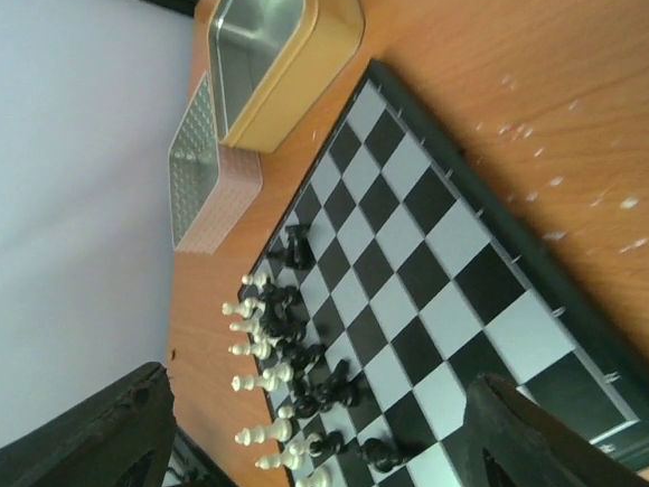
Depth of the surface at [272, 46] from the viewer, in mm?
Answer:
492 millimetres.
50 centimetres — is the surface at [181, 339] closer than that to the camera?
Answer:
No.
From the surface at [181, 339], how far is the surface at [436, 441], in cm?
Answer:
51.1 centimetres.
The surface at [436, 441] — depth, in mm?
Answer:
242 millimetres.
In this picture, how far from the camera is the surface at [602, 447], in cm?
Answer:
17.5 centimetres.
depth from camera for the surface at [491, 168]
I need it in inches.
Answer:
9.7 inches.
